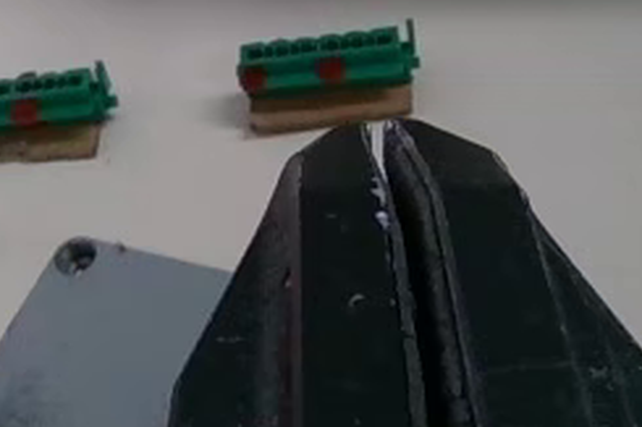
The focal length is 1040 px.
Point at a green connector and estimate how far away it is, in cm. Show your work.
Location: (362, 58)
Endpoints: (238, 76), (415, 52)
Size in pixels = √((415 − 238)² + (76 − 52)²) = 179 px
Actual size ≈ 4.8 cm
Depth = focal length × actual size / size in pixels = 1040 × 4.8 / 179 = 27.9 cm
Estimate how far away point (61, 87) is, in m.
0.286
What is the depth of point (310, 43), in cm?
27.7
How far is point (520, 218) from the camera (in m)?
0.074
